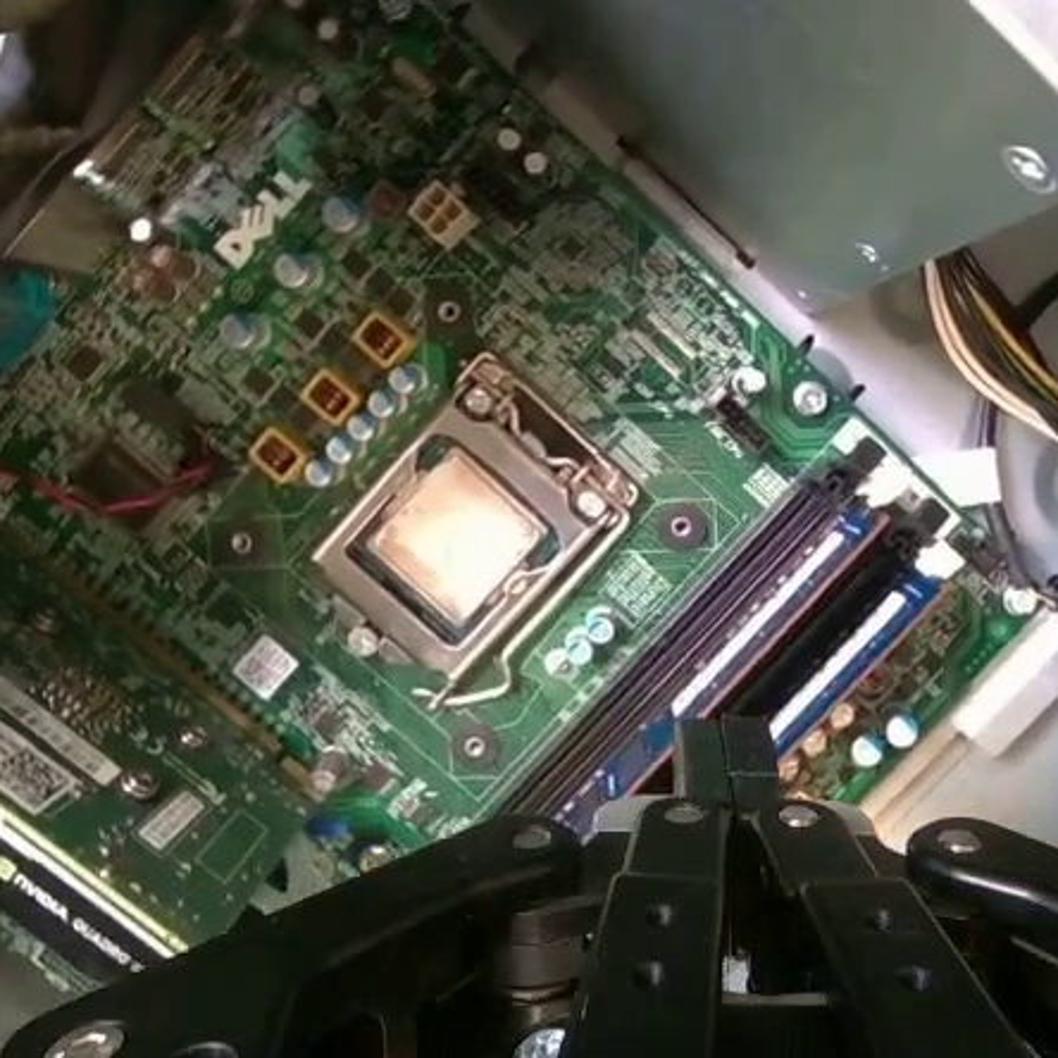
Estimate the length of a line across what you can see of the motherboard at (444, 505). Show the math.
Actual span ≈ 17.4 cm
Edge pixels: (95, 873), (690, 248)
Span in the image = √((690 - 95)² + (873 - 248)²) = 863 px
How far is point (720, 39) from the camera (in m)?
0.131
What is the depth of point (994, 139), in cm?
9.7
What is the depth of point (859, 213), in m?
0.146
